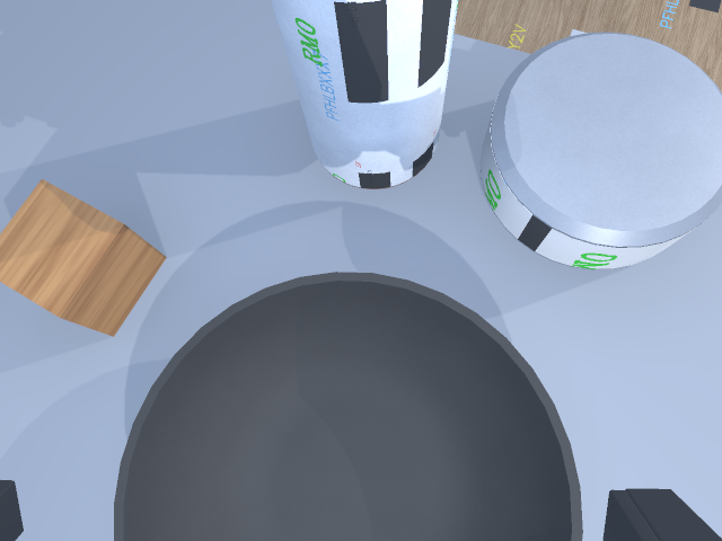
Aligning the claw with the can @ 604,150 in the gripper frame takes 0.088 metres to the right and 0.050 metres up.
Between the bowl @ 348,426 and the cube, the end-of-arm tool is nearest to the bowl.
In the gripper's forward direction, the gap from the tips to the can @ 604,150 measures 0.123 metres.
Measured left/right from the fingertips, the can @ 370,82 sits 0.009 metres to the right.
